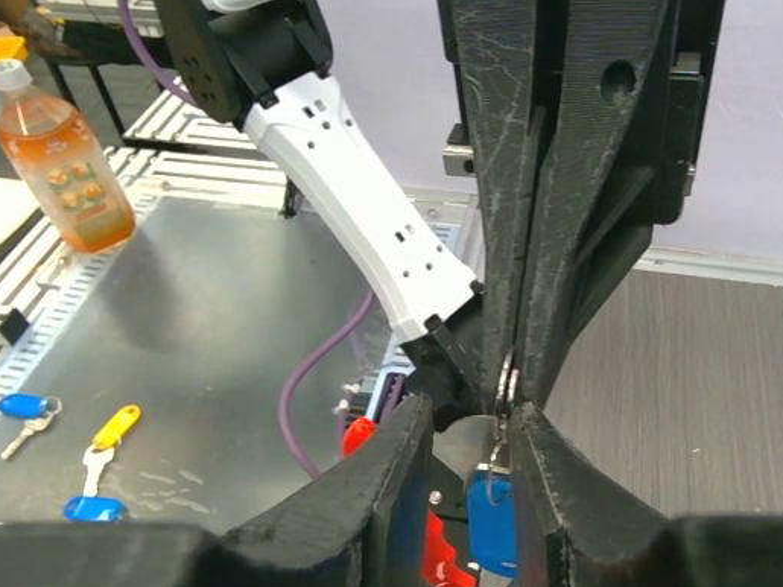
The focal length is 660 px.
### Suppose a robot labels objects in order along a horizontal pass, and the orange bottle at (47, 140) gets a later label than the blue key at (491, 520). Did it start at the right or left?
Right.

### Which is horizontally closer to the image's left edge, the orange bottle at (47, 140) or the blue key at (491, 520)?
The orange bottle.

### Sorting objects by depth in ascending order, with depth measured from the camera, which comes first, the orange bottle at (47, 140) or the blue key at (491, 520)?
The blue key.

